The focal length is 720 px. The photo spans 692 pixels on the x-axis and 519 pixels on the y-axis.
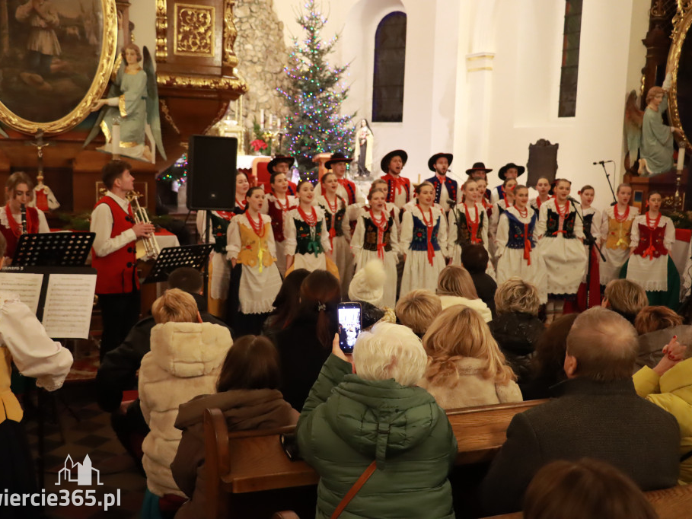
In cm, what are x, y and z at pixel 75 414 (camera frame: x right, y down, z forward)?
(-217, 124, 582)

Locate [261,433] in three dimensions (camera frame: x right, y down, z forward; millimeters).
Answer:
(-333, 685, 2853)

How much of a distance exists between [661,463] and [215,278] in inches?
226

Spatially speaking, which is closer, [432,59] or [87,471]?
[87,471]

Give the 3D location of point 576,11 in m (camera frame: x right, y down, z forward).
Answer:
(4.70, -5.05, 14.78)

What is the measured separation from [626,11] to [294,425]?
12.1 meters

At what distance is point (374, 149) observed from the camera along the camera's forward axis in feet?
62.8

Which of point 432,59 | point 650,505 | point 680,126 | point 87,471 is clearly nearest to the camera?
point 650,505

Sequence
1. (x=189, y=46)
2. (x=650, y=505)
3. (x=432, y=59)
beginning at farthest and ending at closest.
1. (x=432, y=59)
2. (x=189, y=46)
3. (x=650, y=505)

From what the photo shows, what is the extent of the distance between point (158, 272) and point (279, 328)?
1.88 m

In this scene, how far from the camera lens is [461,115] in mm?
16835

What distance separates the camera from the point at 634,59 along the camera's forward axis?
12.7 metres

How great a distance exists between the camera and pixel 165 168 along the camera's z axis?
9.95 meters

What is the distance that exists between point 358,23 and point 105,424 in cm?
1565

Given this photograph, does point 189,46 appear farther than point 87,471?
Yes

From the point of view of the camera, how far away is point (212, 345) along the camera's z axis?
138 inches

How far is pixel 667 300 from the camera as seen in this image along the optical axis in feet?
32.6

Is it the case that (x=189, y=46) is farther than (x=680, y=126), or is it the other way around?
(x=680, y=126)

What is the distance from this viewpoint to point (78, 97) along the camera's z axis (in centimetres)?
884

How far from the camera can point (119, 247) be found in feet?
20.2

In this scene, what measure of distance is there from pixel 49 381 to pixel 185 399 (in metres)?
0.63

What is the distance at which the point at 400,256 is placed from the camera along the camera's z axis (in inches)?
339

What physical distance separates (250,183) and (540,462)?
865 centimetres
